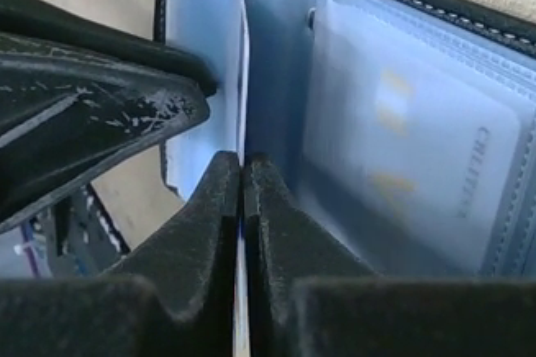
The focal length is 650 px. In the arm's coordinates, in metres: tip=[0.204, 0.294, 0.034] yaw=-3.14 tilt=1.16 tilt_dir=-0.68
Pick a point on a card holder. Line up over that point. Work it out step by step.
Card holder: pixel (456, 136)
Going straight down, the gripper lands at: (292, 153)
Gap right in the picture ≈ 0.049 m
Gap up in the picture ≈ 0.019 m
Picture right, in the arm's axes = (cos(yaw), sin(yaw)) = (cos(-3.14), sin(-3.14)) = (-1.000, -0.002)
Picture up, in the arm's axes = (-sin(yaw), cos(yaw)) = (0.002, -1.000)
Move = gap right · picture right + gap up · picture up = 0.049 · (-1.000, -0.002) + 0.019 · (0.002, -1.000) = (-0.049, -0.019) m
Goal = tip + move = (0.204, 0.294) + (-0.049, -0.019) = (0.155, 0.275) m
Length of the move = √((-0.049)² + (-0.019)²) = 0.053 m
Lined up before the move (within 0.02 m)? 0.053 ≥ 0.02, so no
